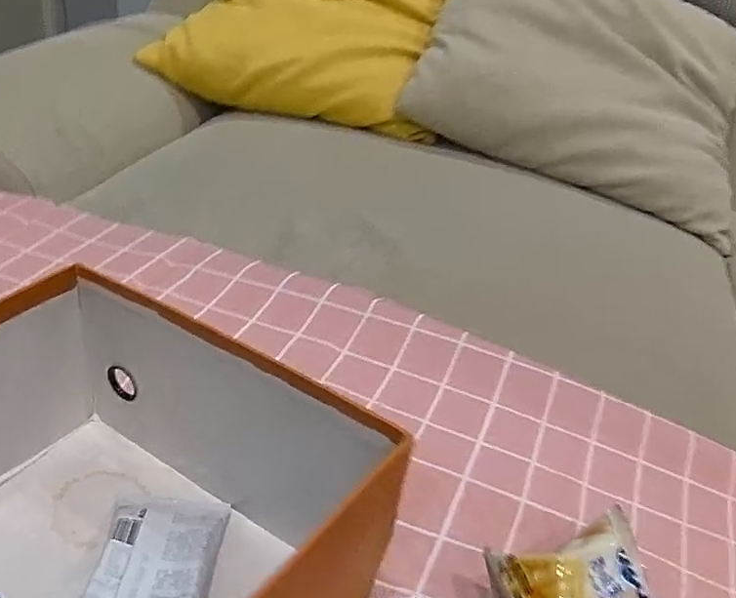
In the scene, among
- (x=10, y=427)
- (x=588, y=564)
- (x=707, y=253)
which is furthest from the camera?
(x=707, y=253)

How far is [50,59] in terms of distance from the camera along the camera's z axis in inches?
35.45

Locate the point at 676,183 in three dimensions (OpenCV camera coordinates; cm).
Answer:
(38.1, -15.2, 83.6)

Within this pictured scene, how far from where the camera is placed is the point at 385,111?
2.948 ft

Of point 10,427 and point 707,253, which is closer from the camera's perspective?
point 10,427

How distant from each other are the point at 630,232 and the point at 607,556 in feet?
1.721

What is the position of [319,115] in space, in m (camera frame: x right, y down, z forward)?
(-0.054, -0.237, 0.924)

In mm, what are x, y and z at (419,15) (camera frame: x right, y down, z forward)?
(85, -390, 955)

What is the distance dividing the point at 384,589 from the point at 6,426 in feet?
0.740

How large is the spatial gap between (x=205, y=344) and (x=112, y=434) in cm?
12.1

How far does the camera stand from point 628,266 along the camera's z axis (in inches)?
28.47

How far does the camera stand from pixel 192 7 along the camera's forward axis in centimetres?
117.0

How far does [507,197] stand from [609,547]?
51.4cm

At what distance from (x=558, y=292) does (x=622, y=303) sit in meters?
0.066

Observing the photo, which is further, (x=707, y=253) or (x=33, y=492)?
(x=707, y=253)

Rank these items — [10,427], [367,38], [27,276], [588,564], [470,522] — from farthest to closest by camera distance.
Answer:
[367,38], [27,276], [470,522], [10,427], [588,564]

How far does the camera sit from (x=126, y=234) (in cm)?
64.3

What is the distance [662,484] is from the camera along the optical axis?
466mm

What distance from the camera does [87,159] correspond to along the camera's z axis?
2.589 feet

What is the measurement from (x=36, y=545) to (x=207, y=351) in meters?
0.141

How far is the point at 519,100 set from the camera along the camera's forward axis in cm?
85.2

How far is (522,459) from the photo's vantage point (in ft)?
1.515

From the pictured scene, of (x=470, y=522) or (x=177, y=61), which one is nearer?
(x=470, y=522)
